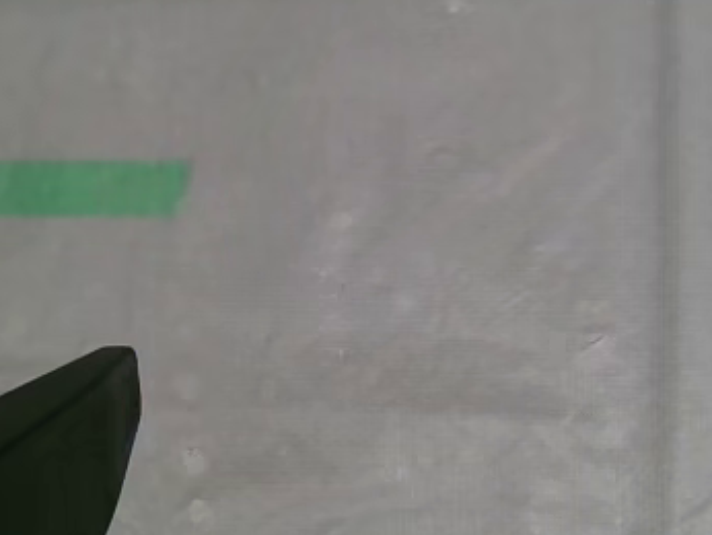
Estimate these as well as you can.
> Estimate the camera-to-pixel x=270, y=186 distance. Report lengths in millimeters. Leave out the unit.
270
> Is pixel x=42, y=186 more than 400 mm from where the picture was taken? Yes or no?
No.
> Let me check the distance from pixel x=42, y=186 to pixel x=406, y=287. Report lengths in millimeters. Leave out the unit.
130
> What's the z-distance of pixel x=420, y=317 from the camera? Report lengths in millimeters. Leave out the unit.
273
